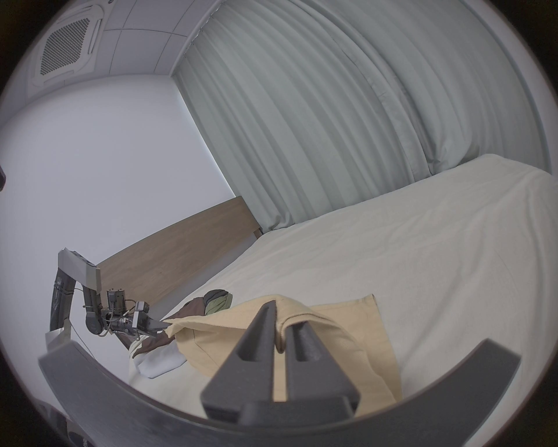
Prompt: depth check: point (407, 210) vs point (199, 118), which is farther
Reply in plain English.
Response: Comparing how far point (407, 210) and point (199, 118) are from the camera, the farther is point (199, 118).

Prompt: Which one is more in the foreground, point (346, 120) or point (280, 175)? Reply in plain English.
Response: Weighing point (346, 120) against point (280, 175) for camera distance, the nearer is point (346, 120).

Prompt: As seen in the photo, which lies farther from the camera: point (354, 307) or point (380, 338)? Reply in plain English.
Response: Between point (380, 338) and point (354, 307), the one that lies farther from the camera is point (354, 307).

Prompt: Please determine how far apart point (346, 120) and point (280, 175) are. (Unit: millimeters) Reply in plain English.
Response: Measured in 3D, the distance from point (346, 120) to point (280, 175) is 652 mm.

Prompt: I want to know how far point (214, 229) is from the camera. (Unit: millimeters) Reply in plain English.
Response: From the viewpoint of this photo, point (214, 229) is 1203 mm away.

